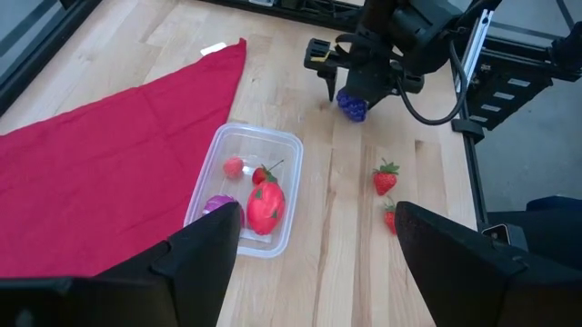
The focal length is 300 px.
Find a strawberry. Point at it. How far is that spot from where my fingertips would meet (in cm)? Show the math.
Where the fingertips would meet: at (320, 217), depth ≈ 11.0 cm
Strawberry: at (385, 173), depth ≈ 43.3 cm
Ahead = object depth - fingertip depth = 43.3 - 11.0 = 32.3 cm
Right of the fingertips ≈ 12.5 cm
Down from the fingertips ≈ -0.8 cm
Distance = √(ahead² + right² + down²) = √(32.3² + 12.5² + (-0.8)²) = 34.6 cm
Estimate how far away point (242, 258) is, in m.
0.373
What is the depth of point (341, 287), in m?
0.371
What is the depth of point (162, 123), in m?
0.452
